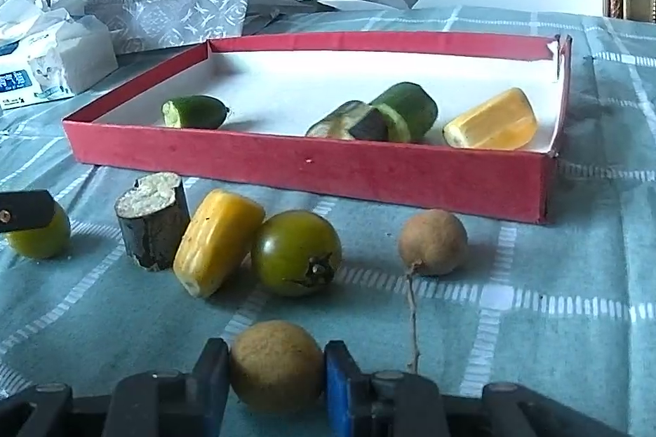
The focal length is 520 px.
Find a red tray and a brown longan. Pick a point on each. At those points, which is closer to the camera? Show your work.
Red tray: at (308, 170), depth ≈ 25.8 cm
Brown longan: at (276, 366), depth ≈ 12.6 cm
Comparison: 12.6 < 25.8
Closer to the camera: brown longan
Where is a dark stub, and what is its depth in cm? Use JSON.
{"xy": [151, 229], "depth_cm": 23.2}
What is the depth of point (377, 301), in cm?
19.8
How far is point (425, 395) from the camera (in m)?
0.09
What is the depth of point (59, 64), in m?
0.51
